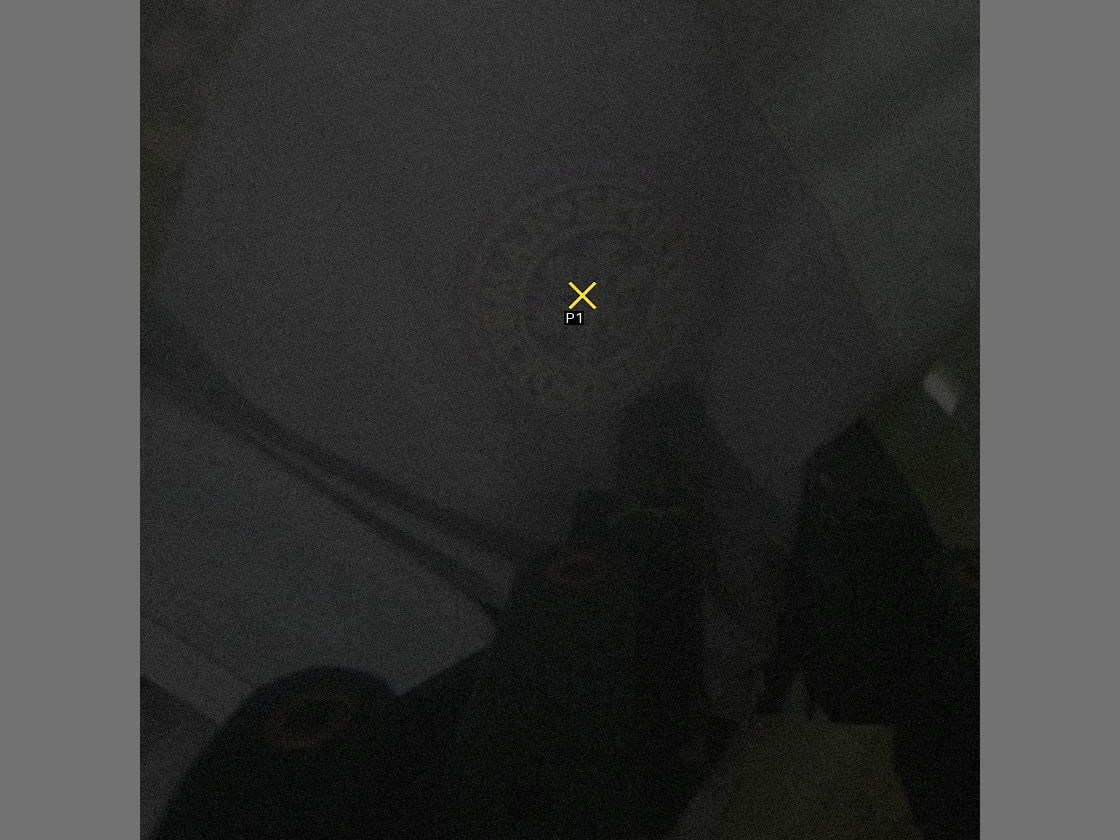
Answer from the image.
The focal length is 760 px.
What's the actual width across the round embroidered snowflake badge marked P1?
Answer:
1.0 inches.
